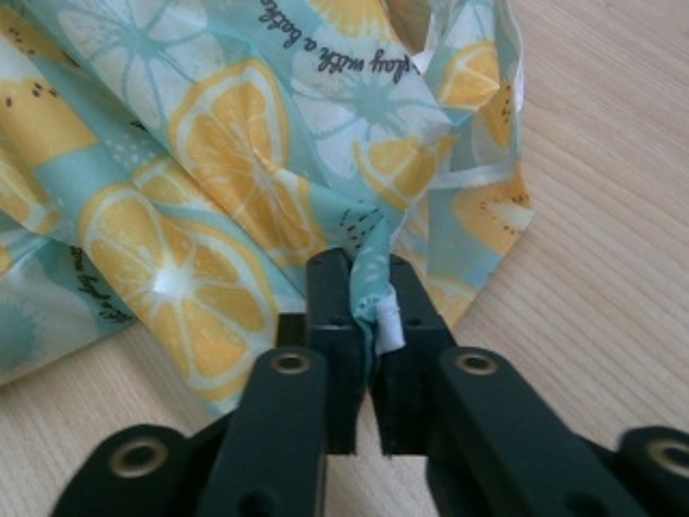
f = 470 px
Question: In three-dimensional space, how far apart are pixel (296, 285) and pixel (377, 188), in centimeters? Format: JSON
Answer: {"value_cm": 3.4}

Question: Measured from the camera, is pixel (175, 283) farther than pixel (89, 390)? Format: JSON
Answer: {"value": false}

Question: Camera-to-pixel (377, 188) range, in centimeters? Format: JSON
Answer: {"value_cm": 10.8}

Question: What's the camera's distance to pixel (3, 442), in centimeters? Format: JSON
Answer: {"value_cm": 12.0}

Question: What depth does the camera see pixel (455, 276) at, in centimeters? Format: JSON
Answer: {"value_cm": 14.2}

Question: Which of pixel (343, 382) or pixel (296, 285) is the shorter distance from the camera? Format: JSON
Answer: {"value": "pixel (343, 382)"}

